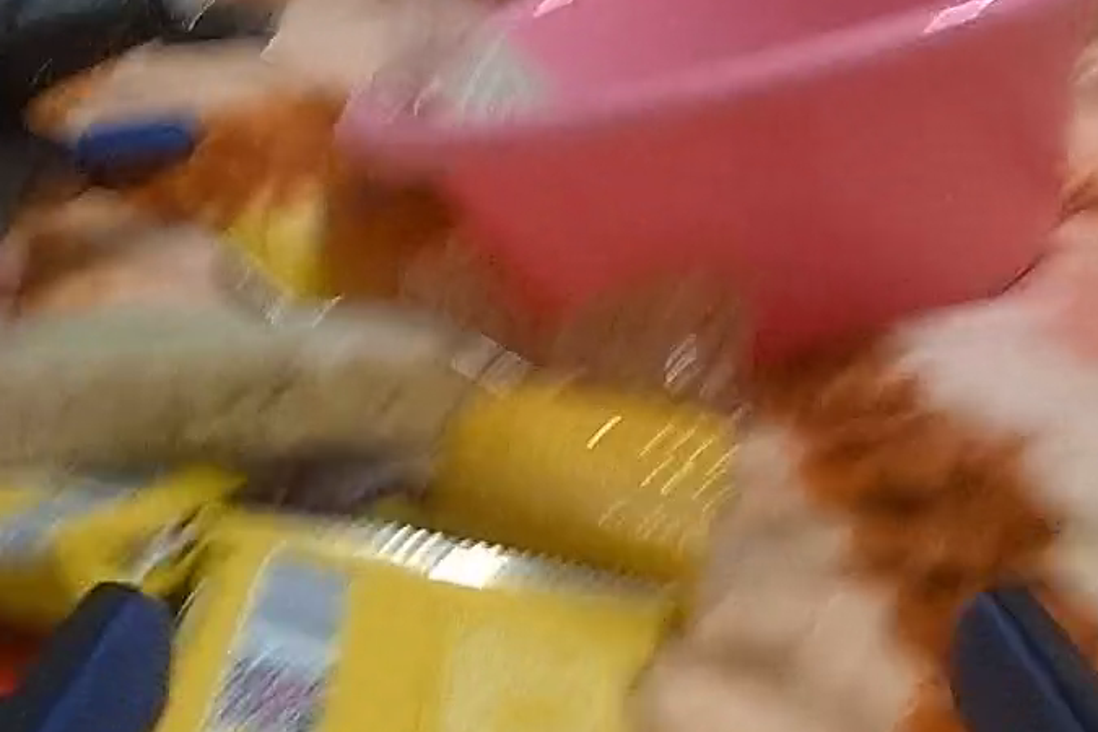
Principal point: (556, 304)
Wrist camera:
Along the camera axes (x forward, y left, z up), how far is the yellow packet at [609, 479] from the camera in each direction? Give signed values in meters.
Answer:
0.197, -0.011, -0.031
